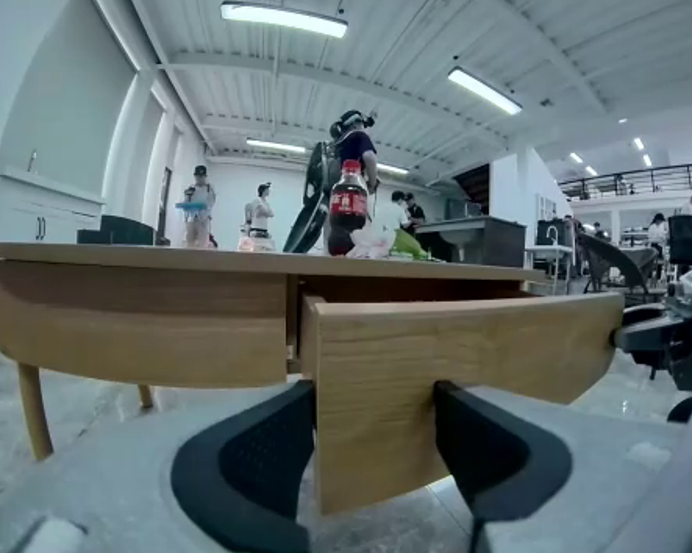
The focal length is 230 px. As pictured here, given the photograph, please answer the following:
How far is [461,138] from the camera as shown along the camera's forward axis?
3564 millimetres

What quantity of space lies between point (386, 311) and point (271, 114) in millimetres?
4867

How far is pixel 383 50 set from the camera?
2.067 m

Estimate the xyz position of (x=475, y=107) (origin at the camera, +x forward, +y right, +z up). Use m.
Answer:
(2.776, 1.899, 2.612)

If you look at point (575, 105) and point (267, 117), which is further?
point (267, 117)

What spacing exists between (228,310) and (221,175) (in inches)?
224.17

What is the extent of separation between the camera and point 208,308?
20.0 centimetres

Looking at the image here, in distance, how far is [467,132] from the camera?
3.202 metres

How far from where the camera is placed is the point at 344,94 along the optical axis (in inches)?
120.46

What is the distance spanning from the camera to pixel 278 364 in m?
0.227

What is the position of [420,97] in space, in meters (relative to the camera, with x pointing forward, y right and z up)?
(2.856, 1.031, 2.660)

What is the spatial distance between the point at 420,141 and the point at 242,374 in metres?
5.135

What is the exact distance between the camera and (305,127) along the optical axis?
163.19 inches

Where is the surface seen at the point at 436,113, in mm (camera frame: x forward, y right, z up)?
(2976, 1311, 2504)

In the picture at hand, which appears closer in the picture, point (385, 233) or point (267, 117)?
point (385, 233)

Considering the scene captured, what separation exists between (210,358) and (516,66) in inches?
142.74

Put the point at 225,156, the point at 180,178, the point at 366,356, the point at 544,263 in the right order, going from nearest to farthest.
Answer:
1. the point at 366,356
2. the point at 544,263
3. the point at 180,178
4. the point at 225,156

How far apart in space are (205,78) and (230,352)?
4314 millimetres

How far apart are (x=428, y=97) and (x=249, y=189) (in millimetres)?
4015

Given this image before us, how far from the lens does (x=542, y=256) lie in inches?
114.45

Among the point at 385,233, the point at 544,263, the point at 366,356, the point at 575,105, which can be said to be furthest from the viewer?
the point at 544,263

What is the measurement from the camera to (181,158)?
376.6 centimetres
